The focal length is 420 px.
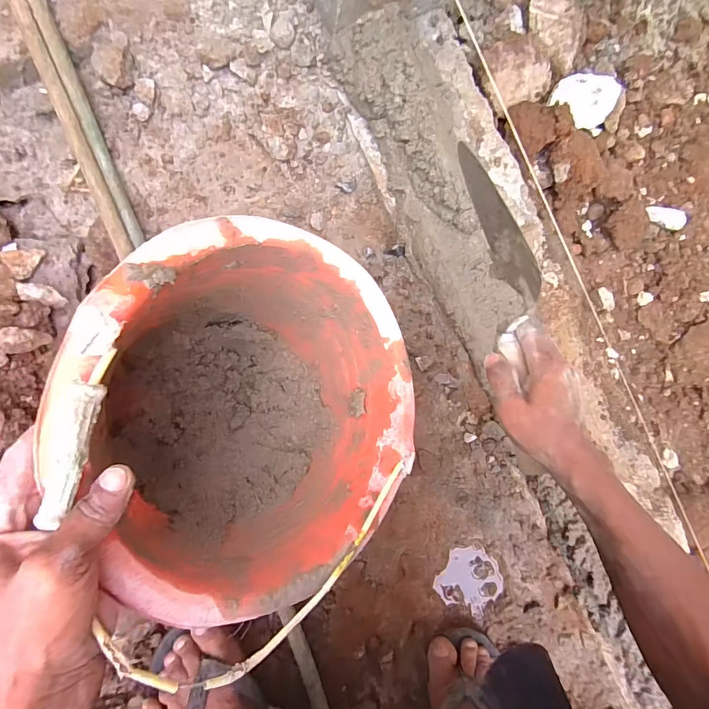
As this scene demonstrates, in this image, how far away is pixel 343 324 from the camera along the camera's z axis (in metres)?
0.419

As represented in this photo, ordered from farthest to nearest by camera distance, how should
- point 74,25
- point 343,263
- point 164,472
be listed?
point 74,25
point 164,472
point 343,263

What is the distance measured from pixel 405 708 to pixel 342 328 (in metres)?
0.481

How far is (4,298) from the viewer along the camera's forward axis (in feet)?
1.467

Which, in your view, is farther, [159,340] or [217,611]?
[159,340]

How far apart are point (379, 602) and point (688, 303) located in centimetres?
63.3

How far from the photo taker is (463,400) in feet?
1.803

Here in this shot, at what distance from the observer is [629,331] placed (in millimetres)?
661

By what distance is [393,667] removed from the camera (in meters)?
0.523

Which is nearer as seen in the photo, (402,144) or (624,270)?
(402,144)

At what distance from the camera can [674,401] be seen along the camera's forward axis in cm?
65.5

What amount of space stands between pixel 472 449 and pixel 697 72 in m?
0.701

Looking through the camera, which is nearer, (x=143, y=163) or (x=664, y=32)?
(x=143, y=163)

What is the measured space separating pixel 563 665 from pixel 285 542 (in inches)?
17.99

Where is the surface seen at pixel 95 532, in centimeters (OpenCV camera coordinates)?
(-13.5, 9.2, 21.9)

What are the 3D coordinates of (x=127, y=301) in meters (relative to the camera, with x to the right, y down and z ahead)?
(-0.138, -0.032, 0.255)

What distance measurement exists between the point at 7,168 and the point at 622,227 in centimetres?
79.6

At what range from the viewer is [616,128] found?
0.635 metres

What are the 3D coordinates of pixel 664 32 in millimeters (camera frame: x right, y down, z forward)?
(479, -497, 649)

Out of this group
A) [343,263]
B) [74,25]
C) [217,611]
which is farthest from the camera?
[74,25]

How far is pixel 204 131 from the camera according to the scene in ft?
1.700

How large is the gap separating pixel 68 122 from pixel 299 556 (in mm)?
518

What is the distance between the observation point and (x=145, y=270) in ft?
0.857
